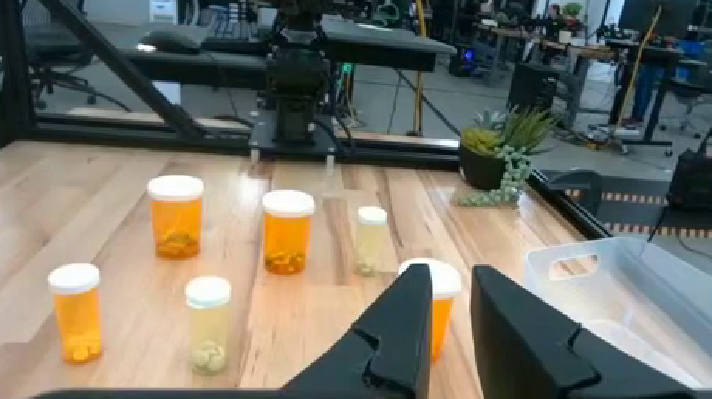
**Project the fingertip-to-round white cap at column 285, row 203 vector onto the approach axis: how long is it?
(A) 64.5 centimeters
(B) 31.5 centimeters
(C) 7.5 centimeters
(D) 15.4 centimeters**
B

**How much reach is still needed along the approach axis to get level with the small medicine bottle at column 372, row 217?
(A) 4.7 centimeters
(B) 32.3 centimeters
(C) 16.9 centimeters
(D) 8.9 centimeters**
B

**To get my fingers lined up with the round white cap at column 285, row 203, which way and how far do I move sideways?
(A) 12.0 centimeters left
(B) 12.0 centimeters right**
A

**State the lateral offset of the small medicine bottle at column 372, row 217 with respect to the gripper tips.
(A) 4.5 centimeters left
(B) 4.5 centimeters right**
A

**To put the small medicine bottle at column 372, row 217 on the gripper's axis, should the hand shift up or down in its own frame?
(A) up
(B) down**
B

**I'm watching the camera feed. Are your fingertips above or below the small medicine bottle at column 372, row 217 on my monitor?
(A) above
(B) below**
B

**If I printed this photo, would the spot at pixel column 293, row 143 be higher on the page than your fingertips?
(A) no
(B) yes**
B

